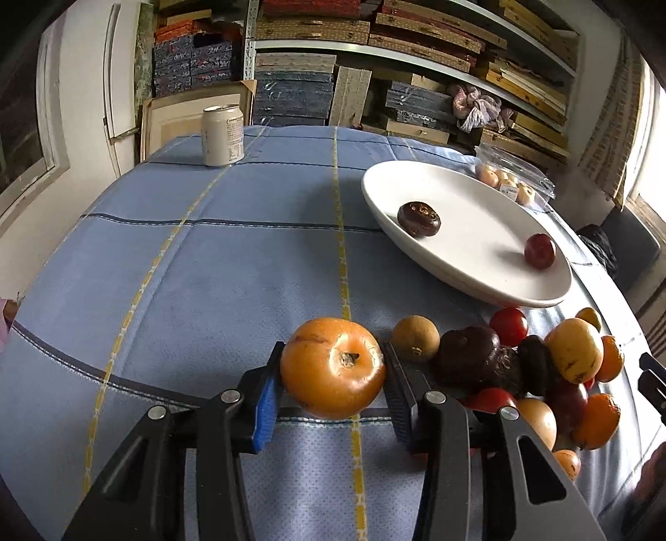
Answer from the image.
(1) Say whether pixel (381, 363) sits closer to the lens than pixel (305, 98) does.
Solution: yes
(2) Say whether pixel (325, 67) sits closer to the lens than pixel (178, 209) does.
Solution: no
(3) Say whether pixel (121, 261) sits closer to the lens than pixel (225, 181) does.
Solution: yes
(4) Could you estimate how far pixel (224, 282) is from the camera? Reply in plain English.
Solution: The distance from the camera to pixel (224, 282) is 17.5 centimetres.
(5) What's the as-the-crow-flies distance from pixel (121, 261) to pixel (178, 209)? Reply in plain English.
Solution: The Euclidean distance from pixel (121, 261) to pixel (178, 209) measures 8.9 centimetres.
